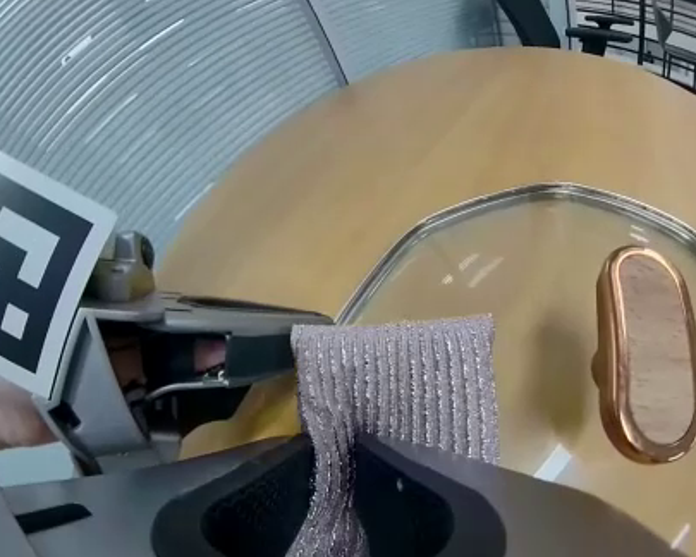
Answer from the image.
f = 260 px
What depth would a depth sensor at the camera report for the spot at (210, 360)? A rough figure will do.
10 centimetres
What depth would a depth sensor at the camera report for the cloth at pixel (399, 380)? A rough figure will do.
11 centimetres
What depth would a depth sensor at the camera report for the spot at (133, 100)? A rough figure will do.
40 centimetres
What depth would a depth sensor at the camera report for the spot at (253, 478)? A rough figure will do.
6 centimetres
